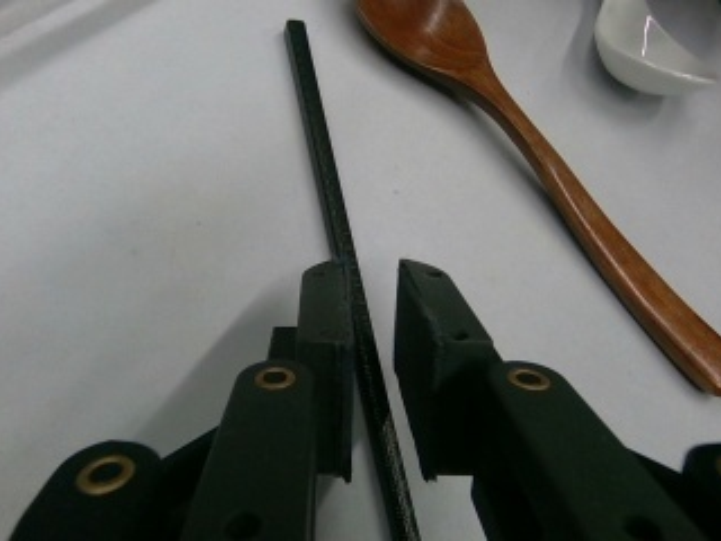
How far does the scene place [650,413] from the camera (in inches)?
5.21

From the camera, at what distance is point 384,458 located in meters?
0.106

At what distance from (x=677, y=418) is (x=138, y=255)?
14.5cm

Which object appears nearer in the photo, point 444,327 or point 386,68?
point 444,327

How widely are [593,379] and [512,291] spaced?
31 millimetres

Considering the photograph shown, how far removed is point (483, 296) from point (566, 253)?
0.034 meters

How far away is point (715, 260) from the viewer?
16.6cm

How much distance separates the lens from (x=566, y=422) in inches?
2.42

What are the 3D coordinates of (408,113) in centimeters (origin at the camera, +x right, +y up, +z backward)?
(1.5, 5.1, -16.1)

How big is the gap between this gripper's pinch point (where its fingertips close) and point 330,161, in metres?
0.047

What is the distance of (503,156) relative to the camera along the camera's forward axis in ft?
0.535

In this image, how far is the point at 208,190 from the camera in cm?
12.8

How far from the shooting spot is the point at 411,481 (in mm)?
108

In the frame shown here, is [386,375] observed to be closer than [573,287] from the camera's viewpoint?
Yes

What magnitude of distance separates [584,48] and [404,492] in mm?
190

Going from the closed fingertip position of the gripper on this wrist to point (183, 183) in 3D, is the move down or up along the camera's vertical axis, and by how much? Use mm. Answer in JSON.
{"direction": "up", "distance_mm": 30}

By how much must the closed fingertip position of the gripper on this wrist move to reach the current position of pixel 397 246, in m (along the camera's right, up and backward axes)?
(0.008, 0.014, -0.021)

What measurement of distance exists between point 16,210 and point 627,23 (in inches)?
8.84

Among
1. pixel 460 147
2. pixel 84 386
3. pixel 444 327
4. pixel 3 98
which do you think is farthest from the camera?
pixel 460 147

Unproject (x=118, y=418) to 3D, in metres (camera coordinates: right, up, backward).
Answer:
(-0.050, -0.030, -0.097)

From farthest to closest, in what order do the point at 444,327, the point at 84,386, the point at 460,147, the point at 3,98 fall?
the point at 460,147 → the point at 3,98 → the point at 84,386 → the point at 444,327

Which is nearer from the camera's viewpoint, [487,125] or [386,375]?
[386,375]

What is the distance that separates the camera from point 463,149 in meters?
0.159

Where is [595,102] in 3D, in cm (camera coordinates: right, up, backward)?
(8.9, 6.4, -19.0)

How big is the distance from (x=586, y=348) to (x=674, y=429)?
0.029m

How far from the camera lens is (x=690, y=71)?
18.9cm

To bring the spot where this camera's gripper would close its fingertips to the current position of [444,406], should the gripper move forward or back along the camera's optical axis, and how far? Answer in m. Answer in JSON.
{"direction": "back", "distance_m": 0.038}
